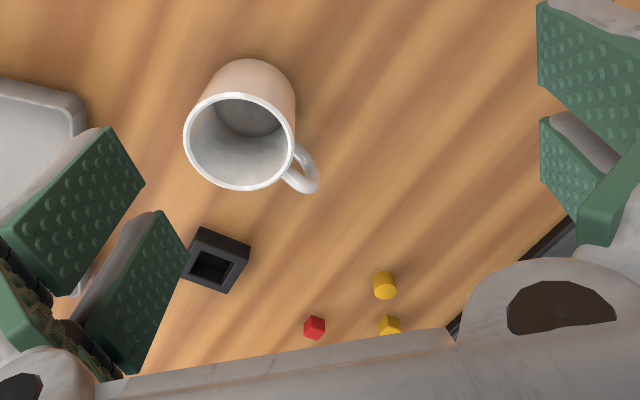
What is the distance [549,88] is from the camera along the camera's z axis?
107 millimetres

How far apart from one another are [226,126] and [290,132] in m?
0.090

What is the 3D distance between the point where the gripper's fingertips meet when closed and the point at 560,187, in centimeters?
6.1

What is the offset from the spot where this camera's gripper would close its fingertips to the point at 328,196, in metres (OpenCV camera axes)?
(0.004, 0.011, 0.267)

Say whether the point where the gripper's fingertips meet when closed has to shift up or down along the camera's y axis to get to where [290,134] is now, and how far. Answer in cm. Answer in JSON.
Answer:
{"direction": "up", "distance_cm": 2.7}

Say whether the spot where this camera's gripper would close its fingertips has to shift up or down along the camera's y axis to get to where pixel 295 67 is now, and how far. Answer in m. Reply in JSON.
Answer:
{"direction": "up", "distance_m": 0.083}

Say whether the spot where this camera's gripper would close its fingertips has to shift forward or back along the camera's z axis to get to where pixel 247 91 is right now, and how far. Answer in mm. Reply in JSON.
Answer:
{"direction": "forward", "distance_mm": 139}

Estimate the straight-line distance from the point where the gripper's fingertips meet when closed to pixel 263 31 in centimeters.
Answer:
21.7

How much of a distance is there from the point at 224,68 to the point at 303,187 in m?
0.099

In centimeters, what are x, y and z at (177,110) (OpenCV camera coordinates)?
(-11.0, -6.9, 34.8)

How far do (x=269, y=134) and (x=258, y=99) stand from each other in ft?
0.287

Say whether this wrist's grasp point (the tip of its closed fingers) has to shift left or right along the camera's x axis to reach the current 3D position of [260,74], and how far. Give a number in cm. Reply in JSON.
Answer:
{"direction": "left", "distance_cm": 4.2}

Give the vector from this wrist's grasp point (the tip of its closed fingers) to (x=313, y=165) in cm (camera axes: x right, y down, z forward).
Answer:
(-0.8, -1.3, 21.3)

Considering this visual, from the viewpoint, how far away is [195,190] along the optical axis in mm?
391

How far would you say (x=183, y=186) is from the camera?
0.388 m

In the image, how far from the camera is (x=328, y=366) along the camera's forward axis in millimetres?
44

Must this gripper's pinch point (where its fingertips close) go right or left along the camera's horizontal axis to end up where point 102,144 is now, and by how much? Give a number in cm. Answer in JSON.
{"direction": "left", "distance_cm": 6.1}

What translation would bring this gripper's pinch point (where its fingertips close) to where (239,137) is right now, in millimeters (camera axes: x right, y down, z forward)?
(-66, -35, 223)

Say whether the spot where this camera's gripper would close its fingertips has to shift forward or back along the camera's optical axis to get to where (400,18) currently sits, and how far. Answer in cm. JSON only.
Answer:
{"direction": "forward", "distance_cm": 18.2}

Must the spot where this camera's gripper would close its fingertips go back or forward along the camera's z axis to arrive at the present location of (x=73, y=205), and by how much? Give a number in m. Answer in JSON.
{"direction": "back", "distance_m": 0.023}
